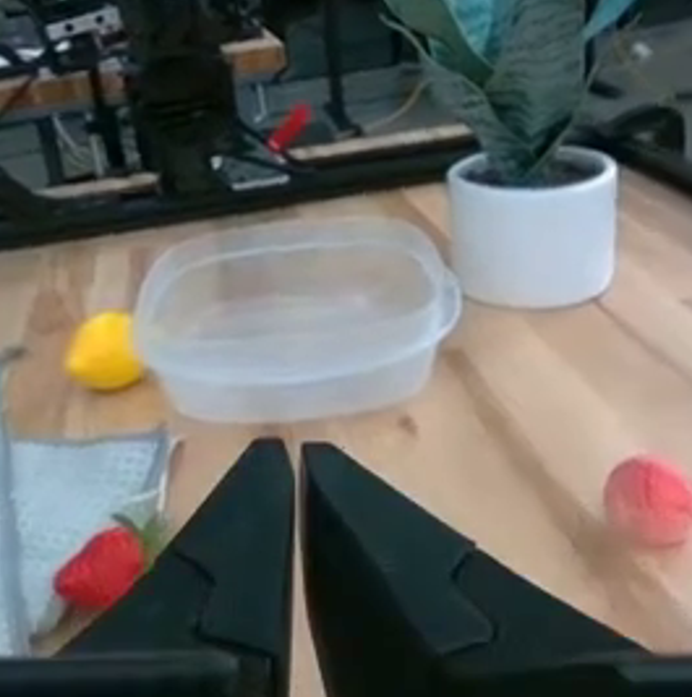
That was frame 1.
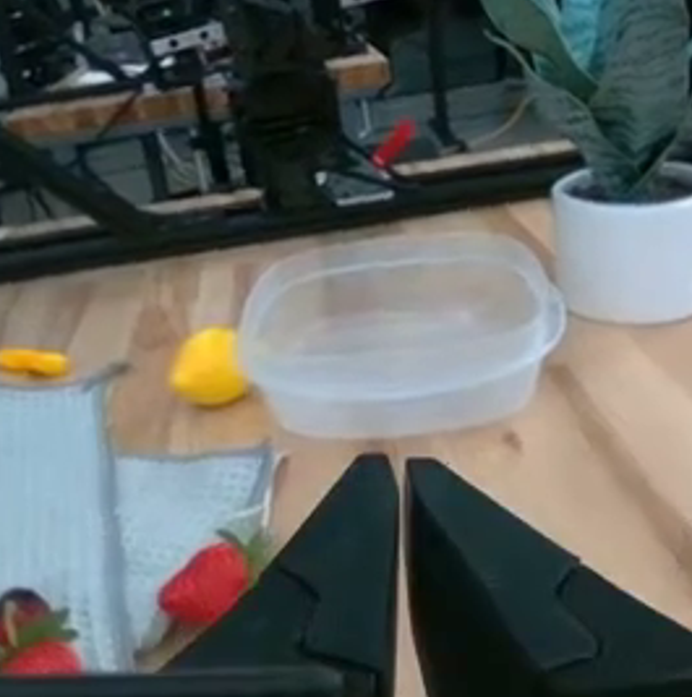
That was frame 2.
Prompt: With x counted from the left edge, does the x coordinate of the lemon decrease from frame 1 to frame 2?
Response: no

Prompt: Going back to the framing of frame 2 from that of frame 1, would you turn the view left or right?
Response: left

